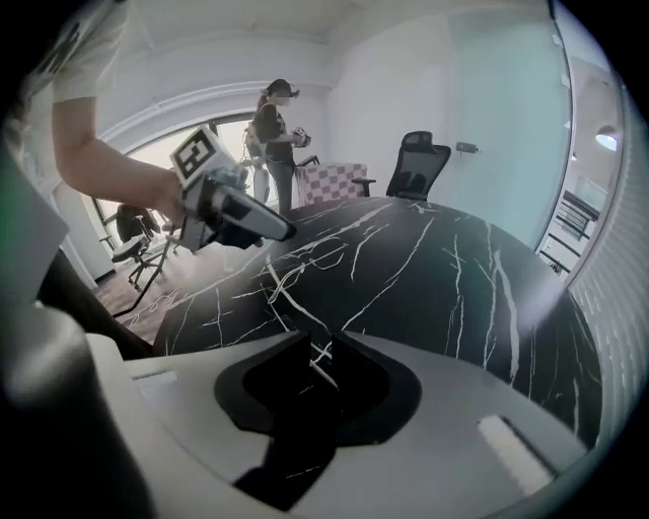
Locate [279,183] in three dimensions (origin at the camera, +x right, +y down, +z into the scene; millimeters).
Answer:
(-459, -762, 1478)

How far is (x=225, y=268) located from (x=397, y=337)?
286 mm

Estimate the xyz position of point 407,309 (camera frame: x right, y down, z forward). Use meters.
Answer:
(0.097, 0.061, 0.158)

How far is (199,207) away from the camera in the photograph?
5.83 inches

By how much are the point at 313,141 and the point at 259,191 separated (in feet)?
5.229

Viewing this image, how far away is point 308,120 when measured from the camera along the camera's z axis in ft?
7.071

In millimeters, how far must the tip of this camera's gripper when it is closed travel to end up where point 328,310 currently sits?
65

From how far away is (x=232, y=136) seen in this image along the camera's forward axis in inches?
80.25

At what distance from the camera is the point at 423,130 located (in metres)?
1.081

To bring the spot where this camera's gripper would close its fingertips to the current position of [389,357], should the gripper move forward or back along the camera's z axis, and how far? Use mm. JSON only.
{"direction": "back", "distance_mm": 39}

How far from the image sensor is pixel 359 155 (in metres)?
1.952

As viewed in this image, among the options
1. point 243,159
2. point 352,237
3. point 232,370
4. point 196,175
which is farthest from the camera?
point 243,159

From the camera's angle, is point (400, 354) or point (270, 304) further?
point (270, 304)

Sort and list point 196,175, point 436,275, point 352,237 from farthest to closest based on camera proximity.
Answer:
point 352,237 > point 436,275 > point 196,175

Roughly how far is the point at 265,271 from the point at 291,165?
5.011 feet

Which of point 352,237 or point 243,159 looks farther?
point 243,159

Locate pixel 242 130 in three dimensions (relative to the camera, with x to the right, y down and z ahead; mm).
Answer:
(-1415, -2231, 2047)

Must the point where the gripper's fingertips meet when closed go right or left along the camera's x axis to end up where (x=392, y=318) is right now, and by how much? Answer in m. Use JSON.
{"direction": "right", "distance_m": 0.083}

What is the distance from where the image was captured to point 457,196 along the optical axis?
3.556 feet

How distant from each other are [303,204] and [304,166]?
360 mm

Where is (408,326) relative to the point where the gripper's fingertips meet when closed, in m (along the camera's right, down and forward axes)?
(0.097, 0.021, 0.035)

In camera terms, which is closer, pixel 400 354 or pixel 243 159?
pixel 400 354

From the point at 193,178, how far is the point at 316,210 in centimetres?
34.8

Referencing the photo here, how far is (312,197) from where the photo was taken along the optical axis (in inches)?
51.80

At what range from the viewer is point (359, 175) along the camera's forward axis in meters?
1.385

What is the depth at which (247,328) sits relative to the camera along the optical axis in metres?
0.155

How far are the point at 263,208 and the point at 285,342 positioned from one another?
0.497 feet
